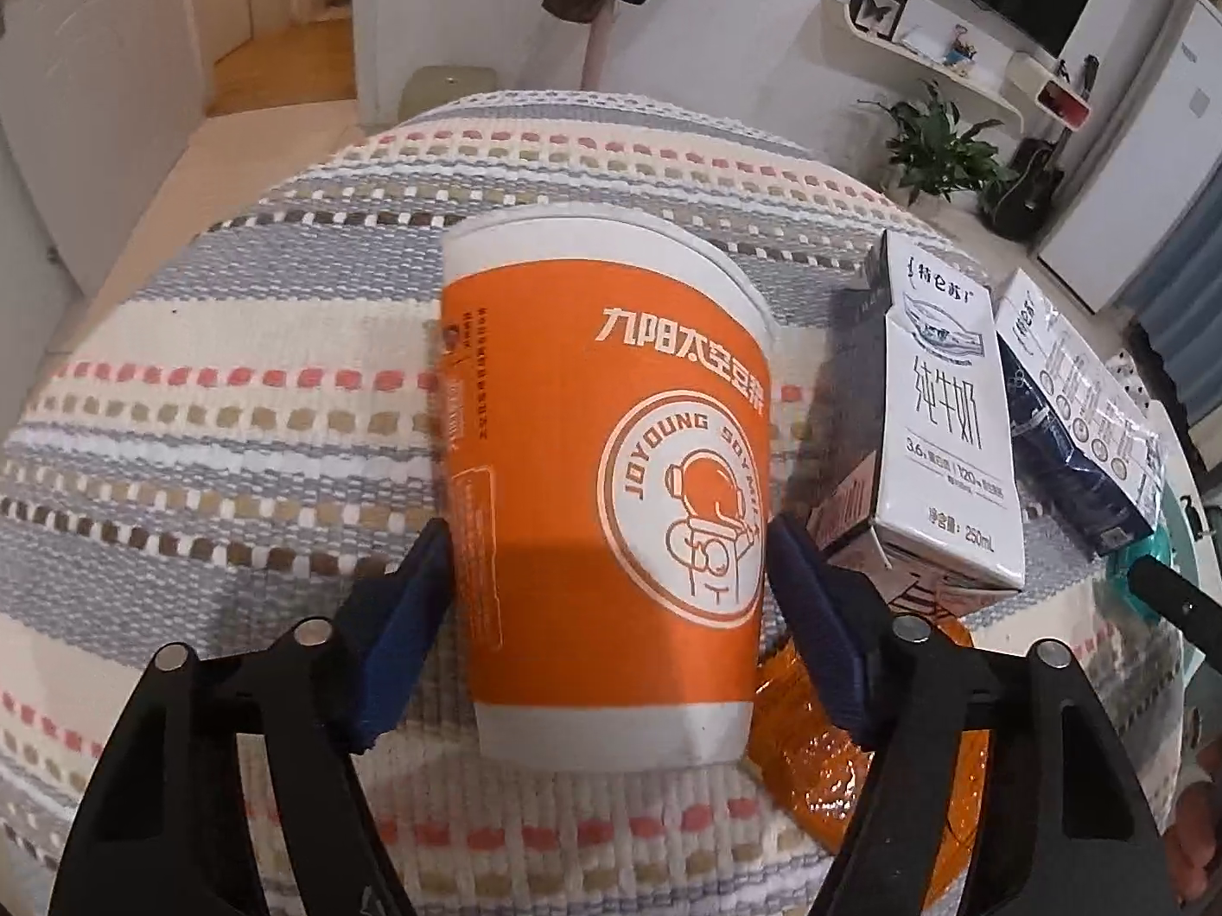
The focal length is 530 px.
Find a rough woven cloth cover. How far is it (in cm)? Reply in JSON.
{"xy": [233, 447], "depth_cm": 13.3}
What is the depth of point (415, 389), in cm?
15.7
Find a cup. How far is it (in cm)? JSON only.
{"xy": [603, 342], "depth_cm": 9.8}
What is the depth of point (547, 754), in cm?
7.9
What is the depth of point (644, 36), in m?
1.334
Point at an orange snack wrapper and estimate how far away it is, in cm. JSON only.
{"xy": [810, 763], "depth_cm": 11.2}
